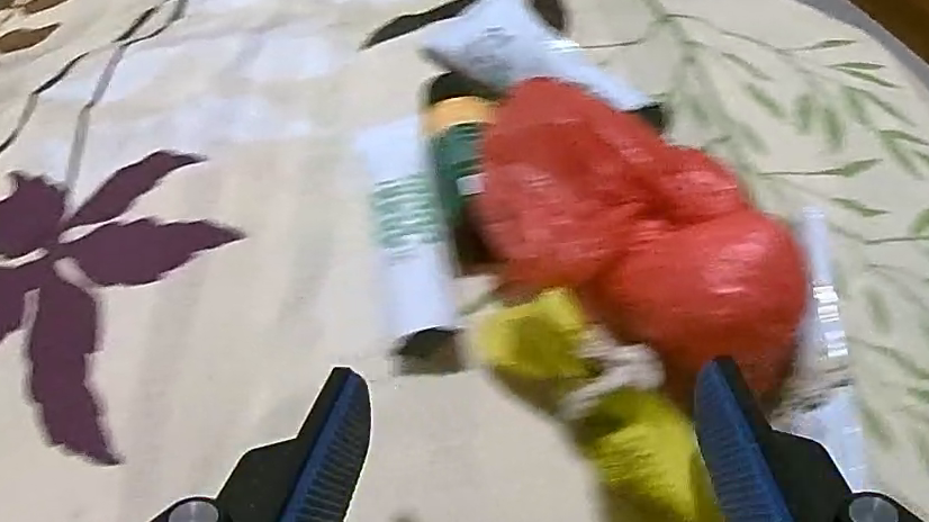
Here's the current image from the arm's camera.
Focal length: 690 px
To grasp the red plastic bag, what opening width is needed in cm? Reply in plain English.

It's about 4.8cm across.

Okay, the floral bedspread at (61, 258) versus the red plastic bag: which one's closer to the camera? Reply in plain English.

The red plastic bag, by the look of it.

